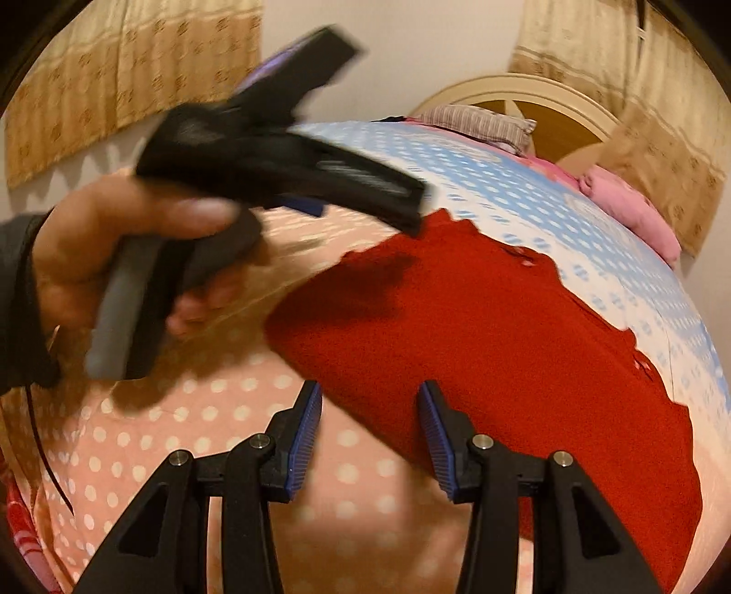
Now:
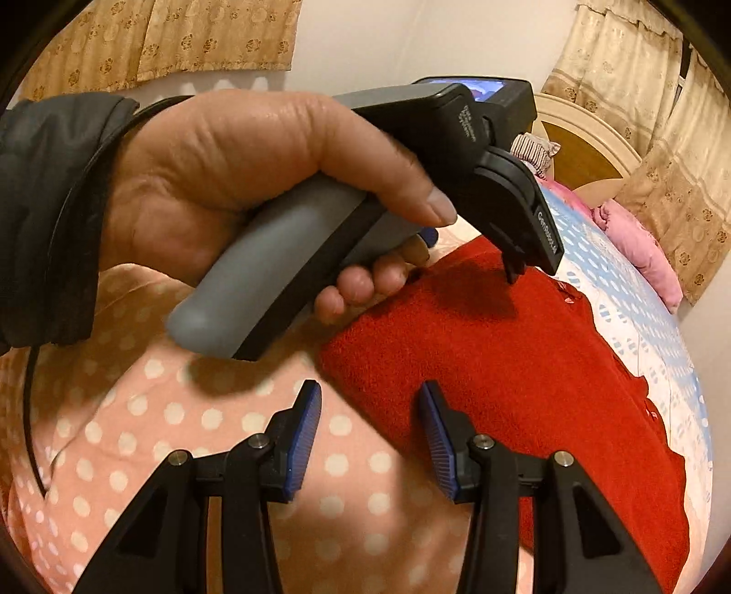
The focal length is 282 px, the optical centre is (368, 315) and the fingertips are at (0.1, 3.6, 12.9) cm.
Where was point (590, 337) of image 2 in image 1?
[558, 298]
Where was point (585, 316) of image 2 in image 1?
[550, 277]
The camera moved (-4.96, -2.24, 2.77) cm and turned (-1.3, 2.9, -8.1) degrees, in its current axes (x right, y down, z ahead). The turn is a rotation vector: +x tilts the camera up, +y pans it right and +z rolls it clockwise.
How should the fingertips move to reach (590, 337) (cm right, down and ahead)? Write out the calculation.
Same point in image 1: (558, 298)
Lens distortion: too large to triangulate
Depth ≈ 19.3 cm
Right of the camera ≈ 20.0 cm
Down from the camera ≈ 2.0 cm
From the fingertips = (right, down, depth) - fingertips = (20.0, 2.0, 19.3) - (0.1, 3.6, 12.9) = (19.9, -1.6, 6.4) cm
Is that point where the fingertips would close? no
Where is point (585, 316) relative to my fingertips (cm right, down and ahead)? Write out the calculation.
Same point in image 1: (550, 277)
Lens distortion: too large to triangulate
Depth ≈ 23.6 cm
Right of the camera ≈ 23.4 cm
Down from the camera ≈ 0.1 cm
From the fingertips = (right, down, depth) - fingertips = (23.4, 0.1, 23.6) - (0.1, 3.6, 12.9) = (23.3, -3.5, 10.7) cm
Is that point where the fingertips would close? no
